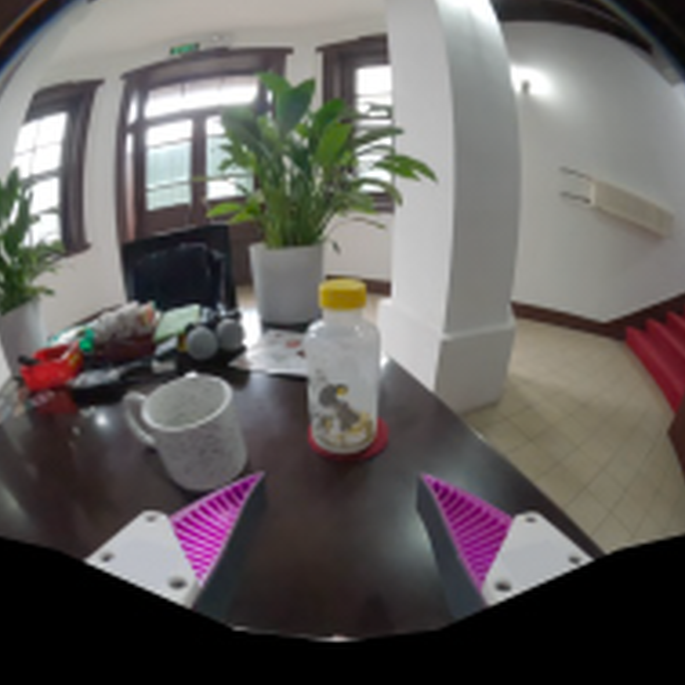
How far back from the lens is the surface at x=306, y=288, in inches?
24.2 inches.
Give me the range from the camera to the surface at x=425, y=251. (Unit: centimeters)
125.2 centimeters.
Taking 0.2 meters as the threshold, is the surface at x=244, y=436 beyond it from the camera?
Yep.
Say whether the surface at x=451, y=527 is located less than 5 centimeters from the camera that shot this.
Nope.
